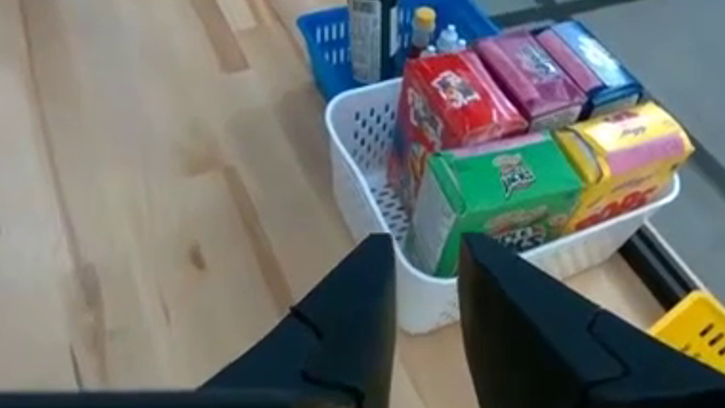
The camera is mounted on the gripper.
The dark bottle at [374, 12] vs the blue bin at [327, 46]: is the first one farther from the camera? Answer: no
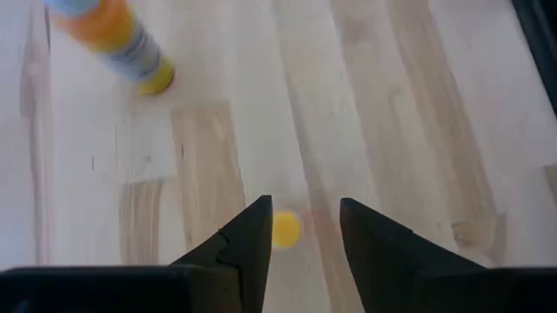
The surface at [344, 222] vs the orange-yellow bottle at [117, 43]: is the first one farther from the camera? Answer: no
